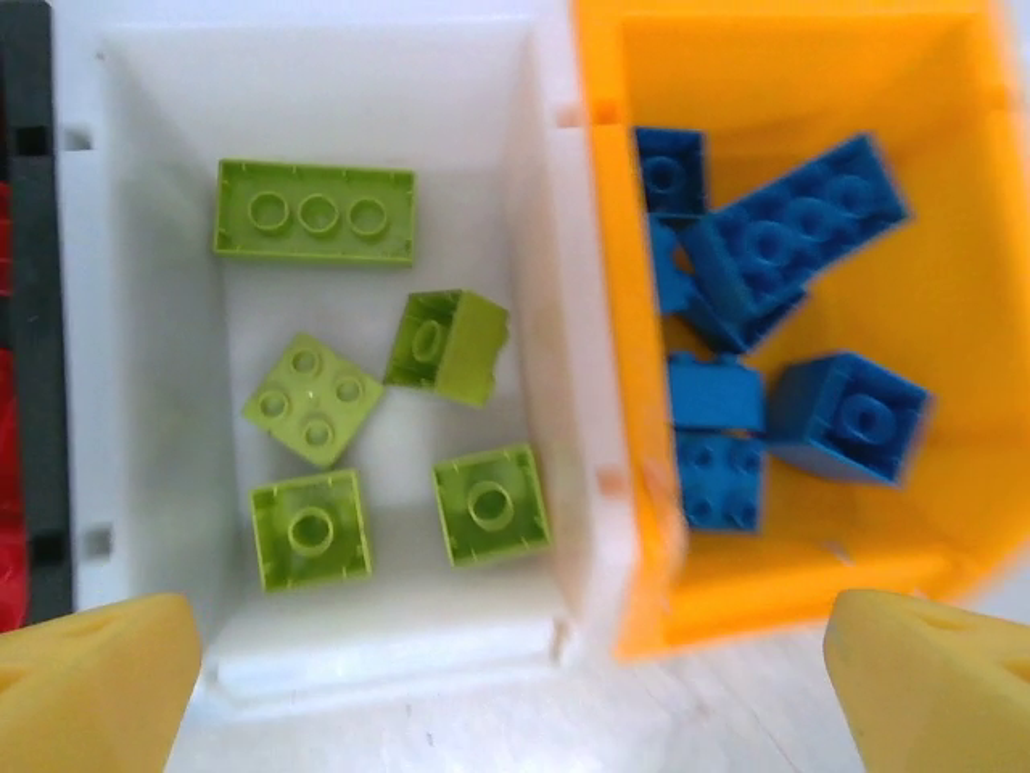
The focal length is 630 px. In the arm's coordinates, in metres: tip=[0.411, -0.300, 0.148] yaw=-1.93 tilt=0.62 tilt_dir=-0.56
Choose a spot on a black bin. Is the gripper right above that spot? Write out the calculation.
Black bin: at (32, 322)
Going straight down, the gripper lands at: (462, 553)
Offset right in the image ~ -0.097 m
Offset up in the image ~ 0.056 m
Image right, in the arm's axes = (cos(yaw), sin(yaw)) = (cos(-1.93), sin(-1.93)) = (-0.352, -0.936)
Image up, in the arm's axes = (-sin(yaw), cos(yaw)) = (0.936, -0.352)
Move = offset right * image right + offset up * image up = -0.097 * (-0.352, -0.936) + 0.056 * (0.936, -0.352) = (0.087, 0.071) m
New position = tip + move = (0.411, -0.300) + (0.087, 0.071) = (0.498, -0.229) m
Length of the move = sqrt(0.087**2 + 0.071**2) = 0.112 m
Lined up (within 0.02 m)? 0.112 >= 0.02, so no
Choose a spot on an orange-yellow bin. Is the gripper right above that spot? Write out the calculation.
Orange-yellow bin: at (805, 595)
Going straight down, the gripper lands at: (462, 553)
Offset right in the image ~ 0.097 m
Offset up in the image ~ -0.012 m
Image right, in the arm's axes = (cos(yaw), sin(yaw)) = (cos(-1.93), sin(-1.93)) = (-0.352, -0.936)
Image up, in the arm's axes = (-sin(yaw), cos(yaw)) = (0.936, -0.352)
Move = offset right * image right + offset up * image up = 0.097 * (-0.352, -0.936) + (-0.012) * (0.936, -0.352) = (-0.045, -0.087) m
New position = tip + move = (0.411, -0.300) + (-0.045, -0.087) = (0.366, -0.387) m
Length of the move = sqrt((-0.045)**2 + (-0.087)**2) = 0.098 m
Lined up (within 0.02 m)? 0.098 >= 0.02, so no
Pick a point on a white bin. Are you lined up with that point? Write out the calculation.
White bin: at (547, 290)
Going straight down, the gripper lands at: (462, 553)
Offset right in the image ~ 0.019 m
Offset up in the image ~ 0.071 m
Image right, in the arm's axes = (cos(yaw), sin(yaw)) = (cos(-1.93), sin(-1.93)) = (-0.352, -0.936)
Image up, in the arm's axes = (-sin(yaw), cos(yaw)) = (0.936, -0.352)
Move = offset right * image right + offset up * image up = 0.019 * (-0.352, -0.936) + 0.071 * (0.936, -0.352) = (0.060, -0.043) m
New position = tip + move = (0.411, -0.300) + (0.060, -0.043) = (0.471, -0.343) m
Length of the move = sqrt(0.060**2 + (-0.043)**2) = 0.074 m
Lined up (within 0.02 m)? 0.074 >= 0.02, so no
